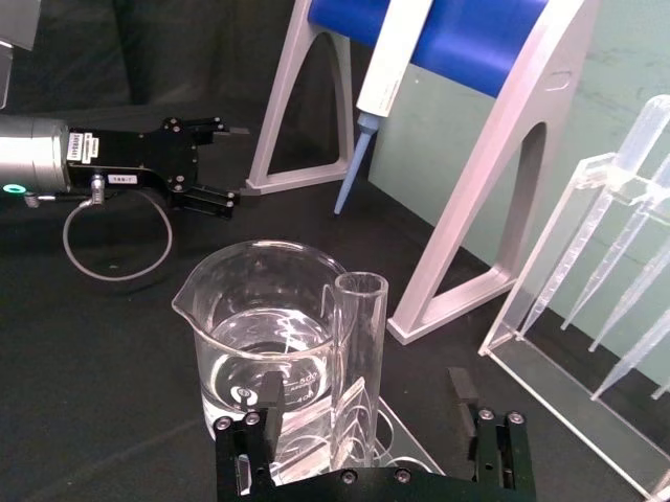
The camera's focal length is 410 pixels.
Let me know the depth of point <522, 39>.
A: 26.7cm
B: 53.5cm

A

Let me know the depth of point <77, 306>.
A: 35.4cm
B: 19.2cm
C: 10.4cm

A

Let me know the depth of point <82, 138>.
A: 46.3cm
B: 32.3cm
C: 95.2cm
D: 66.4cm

B

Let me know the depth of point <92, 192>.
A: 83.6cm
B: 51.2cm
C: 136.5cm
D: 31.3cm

D

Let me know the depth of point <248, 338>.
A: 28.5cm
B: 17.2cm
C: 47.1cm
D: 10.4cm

A

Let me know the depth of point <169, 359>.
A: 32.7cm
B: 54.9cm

A

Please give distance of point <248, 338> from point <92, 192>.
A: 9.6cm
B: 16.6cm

B

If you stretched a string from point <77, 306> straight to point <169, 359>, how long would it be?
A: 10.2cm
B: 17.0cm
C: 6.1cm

A

